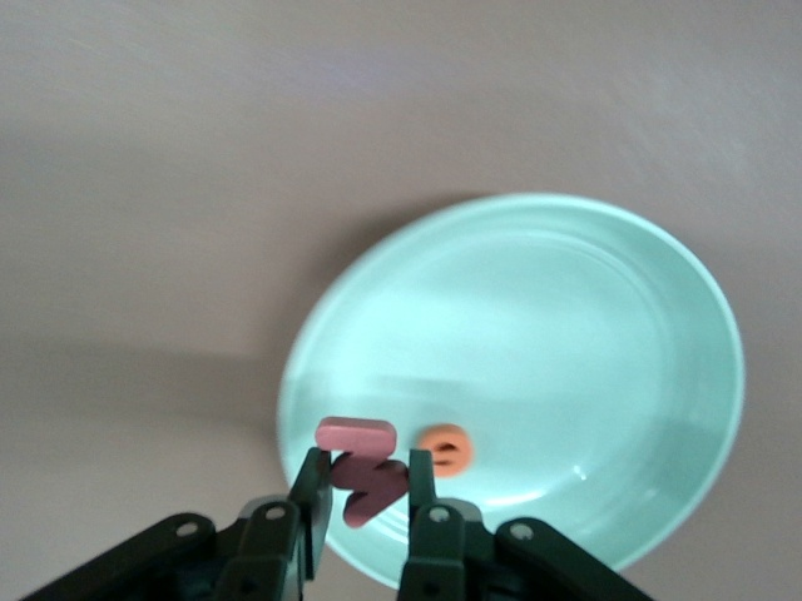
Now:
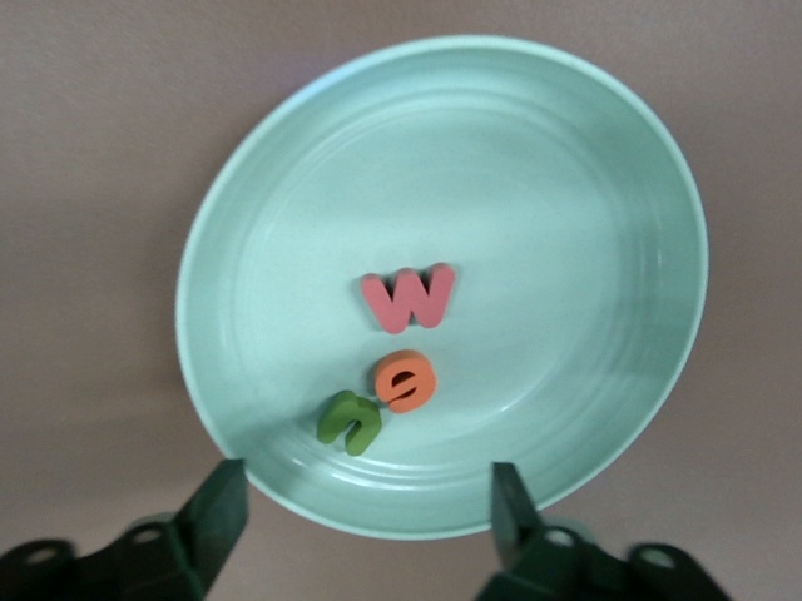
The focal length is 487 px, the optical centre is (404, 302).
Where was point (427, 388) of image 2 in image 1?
[462, 463]
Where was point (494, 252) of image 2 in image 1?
[553, 358]
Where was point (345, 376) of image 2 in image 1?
[394, 433]
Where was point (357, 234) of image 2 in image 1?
[444, 315]
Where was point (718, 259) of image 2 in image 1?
[740, 410]
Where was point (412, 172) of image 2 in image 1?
[505, 276]
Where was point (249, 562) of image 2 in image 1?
hidden
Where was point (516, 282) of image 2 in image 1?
[564, 388]
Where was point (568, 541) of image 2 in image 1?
on the gripper
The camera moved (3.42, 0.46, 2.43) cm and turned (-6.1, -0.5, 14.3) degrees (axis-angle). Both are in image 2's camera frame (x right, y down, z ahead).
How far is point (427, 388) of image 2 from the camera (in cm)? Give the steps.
In image 1: (462, 463)
Lens distortion: small
With the camera's turn undone = (462, 463) rotated by (6.1, 0.5, -14.3) degrees = (495, 389)
Shift in x = 495 − 427 = 68 px
Pixels from centre = 495 − 404 = 91 px
Depth = (focal length × move right − pixels from centre × move ahead) / shift = (487 × 3.42 − 91 × 2.43) / 68 = (1665.54 − 221.13) / 68 = 1444.41 / 68 = 21.2 cm
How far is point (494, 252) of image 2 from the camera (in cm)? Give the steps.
In image 1: (553, 358)
Lens distortion: small
With the camera's turn undone = (553, 358) rotated by (6.1, 0.5, -14.3) degrees = (560, 268)
Shift in x = 560 − 494 = 66 px
Pixels from centre = 560 − 404 = 156 px
Depth = (focal length × move right − pixels from centre × move ahead) / shift = (487 × 3.42 − 156 × 2.43) / 66 = (1665.54 − 379.08) / 66 = 1286.46 / 66 = 19.5 cm
